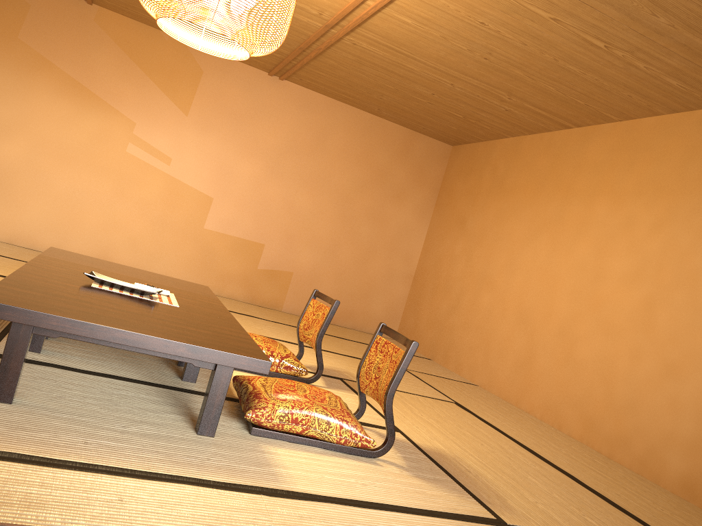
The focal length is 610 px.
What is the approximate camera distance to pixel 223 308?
3.30 metres

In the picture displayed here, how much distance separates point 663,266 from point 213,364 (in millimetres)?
3277

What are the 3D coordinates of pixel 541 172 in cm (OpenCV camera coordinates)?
(179, -97, 571)

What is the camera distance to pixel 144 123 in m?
6.27

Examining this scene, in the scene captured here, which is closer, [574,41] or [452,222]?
[574,41]

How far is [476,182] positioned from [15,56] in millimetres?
4811

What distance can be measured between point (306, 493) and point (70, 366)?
131 centimetres

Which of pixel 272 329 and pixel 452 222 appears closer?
pixel 272 329

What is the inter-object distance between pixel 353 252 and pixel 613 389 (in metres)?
3.61

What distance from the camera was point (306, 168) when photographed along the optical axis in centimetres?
690

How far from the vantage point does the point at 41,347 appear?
2.75 meters

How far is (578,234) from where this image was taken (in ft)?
16.5

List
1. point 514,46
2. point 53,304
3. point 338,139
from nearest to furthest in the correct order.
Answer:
point 53,304, point 514,46, point 338,139

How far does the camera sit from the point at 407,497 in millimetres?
2313

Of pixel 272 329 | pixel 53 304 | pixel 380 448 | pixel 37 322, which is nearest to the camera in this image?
pixel 37 322

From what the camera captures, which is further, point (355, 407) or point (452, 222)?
point (452, 222)

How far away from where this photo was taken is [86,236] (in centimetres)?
622

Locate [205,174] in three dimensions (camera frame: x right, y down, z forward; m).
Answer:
(-1.57, -1.08, 6.54)

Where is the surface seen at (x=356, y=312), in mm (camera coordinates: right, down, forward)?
(70, 453, 7338)

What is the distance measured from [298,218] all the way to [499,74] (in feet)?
9.80

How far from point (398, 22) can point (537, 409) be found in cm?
318

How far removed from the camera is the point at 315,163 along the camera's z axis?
6.93 metres

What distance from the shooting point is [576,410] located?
4.56 m
